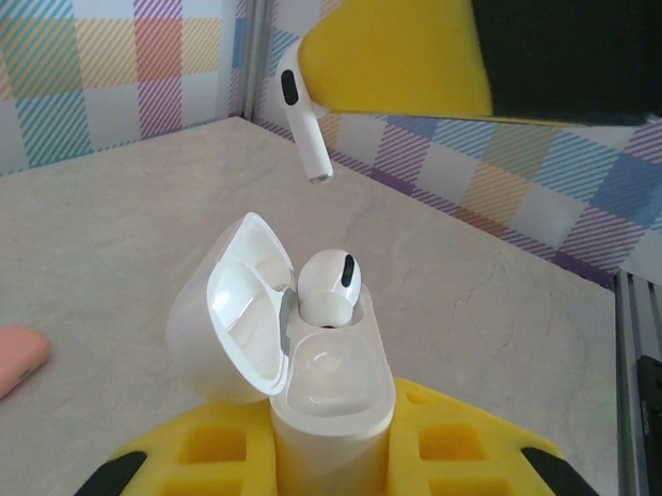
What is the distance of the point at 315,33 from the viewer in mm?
86

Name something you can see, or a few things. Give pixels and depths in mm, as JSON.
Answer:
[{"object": "white earbud", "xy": [300, 111], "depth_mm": 90}, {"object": "charging case", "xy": [332, 406], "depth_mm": 67}, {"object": "lid", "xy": [243, 321], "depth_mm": 73}]

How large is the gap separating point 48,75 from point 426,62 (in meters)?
0.601

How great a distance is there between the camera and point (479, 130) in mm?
679

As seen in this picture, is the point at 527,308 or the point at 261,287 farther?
the point at 527,308

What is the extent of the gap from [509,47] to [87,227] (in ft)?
1.602

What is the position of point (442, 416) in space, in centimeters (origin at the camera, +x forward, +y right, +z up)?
(6.9, 1.8, -2.8)

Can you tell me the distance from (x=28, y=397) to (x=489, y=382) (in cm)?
38.7

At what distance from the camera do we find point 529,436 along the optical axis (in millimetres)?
63

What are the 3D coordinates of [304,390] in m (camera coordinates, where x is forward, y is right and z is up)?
(0.069, -0.004, -0.024)

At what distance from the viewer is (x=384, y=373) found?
0.243ft

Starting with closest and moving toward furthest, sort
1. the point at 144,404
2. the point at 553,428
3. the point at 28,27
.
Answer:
the point at 144,404
the point at 553,428
the point at 28,27

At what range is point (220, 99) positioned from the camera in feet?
2.645

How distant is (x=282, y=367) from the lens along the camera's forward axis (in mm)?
71

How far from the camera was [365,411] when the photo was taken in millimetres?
66

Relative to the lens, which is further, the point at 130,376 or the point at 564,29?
the point at 130,376

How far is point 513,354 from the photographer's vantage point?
444 mm

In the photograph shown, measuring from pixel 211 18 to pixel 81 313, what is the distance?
1.835ft
